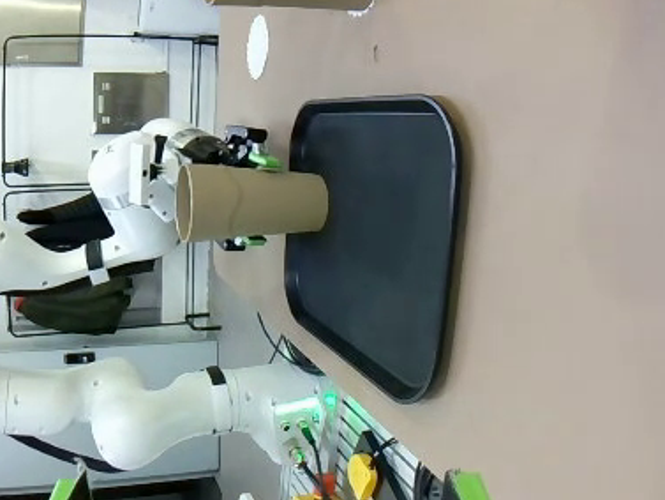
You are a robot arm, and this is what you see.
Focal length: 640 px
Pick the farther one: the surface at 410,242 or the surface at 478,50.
The farther one is the surface at 410,242.
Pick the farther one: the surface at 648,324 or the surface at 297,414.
The farther one is the surface at 297,414.
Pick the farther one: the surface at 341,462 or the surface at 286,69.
The farther one is the surface at 341,462.
